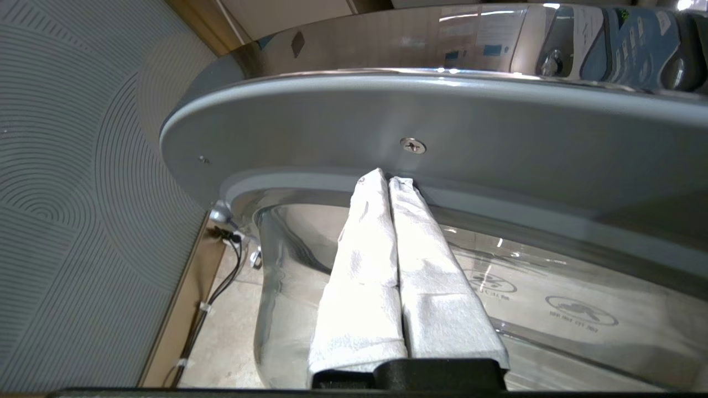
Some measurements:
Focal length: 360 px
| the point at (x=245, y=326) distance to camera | 117.6 centimetres |
